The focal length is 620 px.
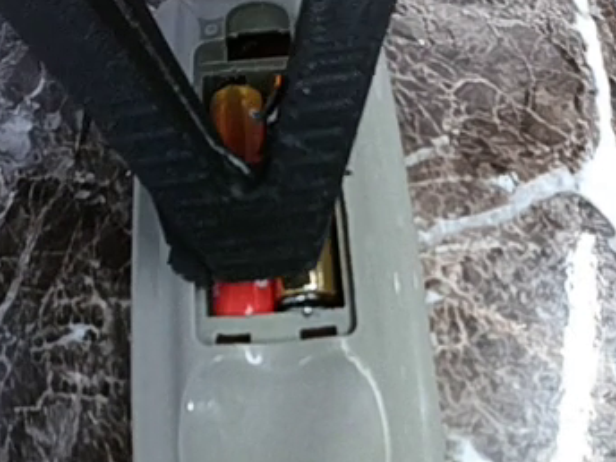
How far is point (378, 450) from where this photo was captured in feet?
0.275

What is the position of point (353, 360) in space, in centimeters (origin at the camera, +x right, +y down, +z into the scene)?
(0.7, 1.9, 8.9)

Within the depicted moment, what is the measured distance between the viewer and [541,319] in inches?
4.37

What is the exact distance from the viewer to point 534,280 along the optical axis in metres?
0.114

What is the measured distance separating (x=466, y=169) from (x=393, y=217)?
0.031m

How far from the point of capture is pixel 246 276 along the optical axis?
3.54 inches

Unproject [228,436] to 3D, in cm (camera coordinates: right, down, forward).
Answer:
(-1.1, 3.0, 8.5)

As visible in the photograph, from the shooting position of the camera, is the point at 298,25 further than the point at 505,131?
No

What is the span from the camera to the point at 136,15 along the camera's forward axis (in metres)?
0.079

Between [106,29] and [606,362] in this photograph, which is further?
[606,362]

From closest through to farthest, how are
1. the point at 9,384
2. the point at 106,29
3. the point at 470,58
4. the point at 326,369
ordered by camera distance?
the point at 106,29 → the point at 326,369 → the point at 9,384 → the point at 470,58

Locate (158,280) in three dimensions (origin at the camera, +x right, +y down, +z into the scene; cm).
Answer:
(-2.4, 0.8, 9.7)

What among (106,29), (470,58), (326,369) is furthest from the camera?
(470,58)

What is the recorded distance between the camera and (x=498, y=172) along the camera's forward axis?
0.122m

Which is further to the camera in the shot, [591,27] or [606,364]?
[591,27]

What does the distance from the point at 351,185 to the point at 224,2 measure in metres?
0.047

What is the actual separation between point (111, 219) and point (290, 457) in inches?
2.50

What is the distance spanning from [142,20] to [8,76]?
7.6 centimetres

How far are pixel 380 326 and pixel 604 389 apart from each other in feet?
0.166

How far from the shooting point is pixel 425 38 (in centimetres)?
13.6

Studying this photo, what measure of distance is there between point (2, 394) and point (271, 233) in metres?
0.067

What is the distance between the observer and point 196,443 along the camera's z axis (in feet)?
0.279

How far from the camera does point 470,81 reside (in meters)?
0.131
